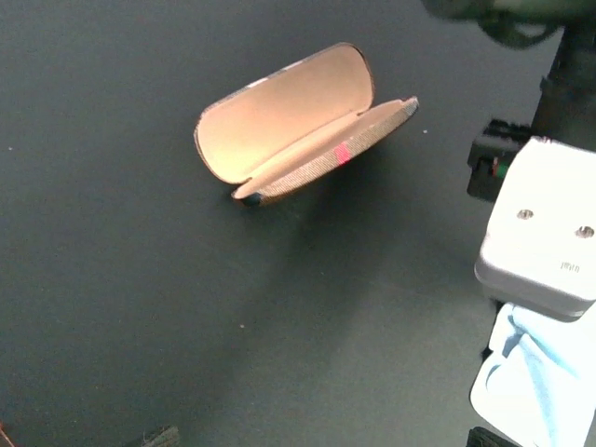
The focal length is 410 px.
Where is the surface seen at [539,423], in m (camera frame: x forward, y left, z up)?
(0.229, -0.143, -0.119)

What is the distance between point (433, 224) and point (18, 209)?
302 millimetres

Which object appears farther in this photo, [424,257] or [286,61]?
[286,61]

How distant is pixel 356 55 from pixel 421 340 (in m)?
0.227

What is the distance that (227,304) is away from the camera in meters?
0.268

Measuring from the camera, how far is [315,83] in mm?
319

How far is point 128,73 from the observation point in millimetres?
370

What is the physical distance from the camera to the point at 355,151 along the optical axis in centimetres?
27.2

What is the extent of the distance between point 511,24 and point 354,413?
0.211 meters

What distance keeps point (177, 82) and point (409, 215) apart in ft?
0.766

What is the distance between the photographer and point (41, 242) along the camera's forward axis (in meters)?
0.286

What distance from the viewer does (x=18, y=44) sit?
1.262 ft

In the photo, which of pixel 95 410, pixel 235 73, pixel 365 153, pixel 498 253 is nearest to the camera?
pixel 498 253

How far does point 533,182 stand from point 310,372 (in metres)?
0.167

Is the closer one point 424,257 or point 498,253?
point 498,253

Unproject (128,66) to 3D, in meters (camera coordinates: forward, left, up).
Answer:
(0.375, 0.152, 0.142)

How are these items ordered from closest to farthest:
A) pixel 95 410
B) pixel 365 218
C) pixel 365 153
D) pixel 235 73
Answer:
pixel 95 410
pixel 365 218
pixel 365 153
pixel 235 73

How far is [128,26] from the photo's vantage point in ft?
1.320

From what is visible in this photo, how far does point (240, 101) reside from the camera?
0.957 ft

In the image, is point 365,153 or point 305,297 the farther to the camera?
point 365,153

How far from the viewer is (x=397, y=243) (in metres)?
0.293

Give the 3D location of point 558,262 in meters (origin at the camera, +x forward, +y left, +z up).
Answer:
(0.131, -0.088, -0.013)

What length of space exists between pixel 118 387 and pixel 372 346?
0.505 ft
